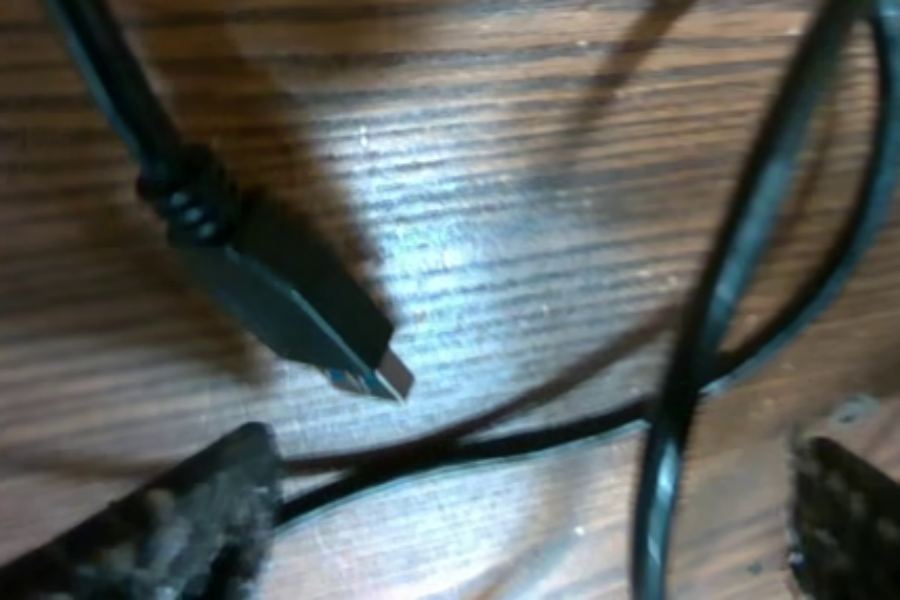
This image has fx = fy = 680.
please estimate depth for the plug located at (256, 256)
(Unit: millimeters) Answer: 78 mm
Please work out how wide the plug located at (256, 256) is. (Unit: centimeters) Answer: 1.5 cm
